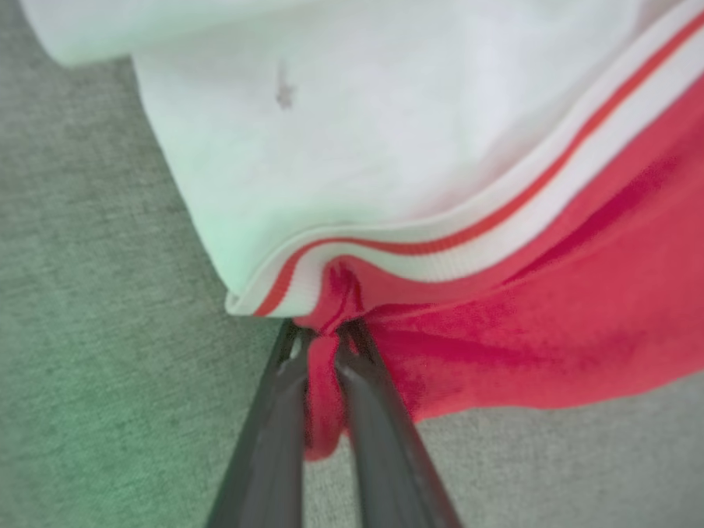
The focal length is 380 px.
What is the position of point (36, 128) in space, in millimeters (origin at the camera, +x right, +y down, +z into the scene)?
(-51, -22, 57)

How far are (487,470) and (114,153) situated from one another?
124 mm

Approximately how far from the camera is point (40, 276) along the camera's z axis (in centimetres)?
6.2

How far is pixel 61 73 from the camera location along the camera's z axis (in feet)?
0.185

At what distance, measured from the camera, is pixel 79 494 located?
77mm

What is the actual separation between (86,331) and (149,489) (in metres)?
0.040

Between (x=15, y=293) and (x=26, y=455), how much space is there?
0.035 metres

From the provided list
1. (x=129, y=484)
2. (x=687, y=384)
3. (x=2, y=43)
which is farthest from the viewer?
(x=687, y=384)

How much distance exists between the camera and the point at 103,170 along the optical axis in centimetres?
6.2

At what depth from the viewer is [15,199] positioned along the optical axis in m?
0.058

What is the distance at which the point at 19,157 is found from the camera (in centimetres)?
5.7

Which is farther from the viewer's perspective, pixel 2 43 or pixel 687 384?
pixel 687 384

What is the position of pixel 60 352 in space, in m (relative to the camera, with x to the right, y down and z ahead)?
(-0.054, 0.016, 0.067)

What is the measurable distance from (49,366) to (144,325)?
0.059 ft

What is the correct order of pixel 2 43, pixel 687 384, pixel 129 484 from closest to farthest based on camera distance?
pixel 2 43 < pixel 129 484 < pixel 687 384

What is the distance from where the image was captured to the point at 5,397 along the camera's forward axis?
66mm

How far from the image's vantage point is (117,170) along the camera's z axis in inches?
2.50

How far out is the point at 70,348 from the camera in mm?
68

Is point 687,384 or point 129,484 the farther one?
point 687,384

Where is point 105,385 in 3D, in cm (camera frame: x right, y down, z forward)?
(-4.8, 2.4, 7.2)
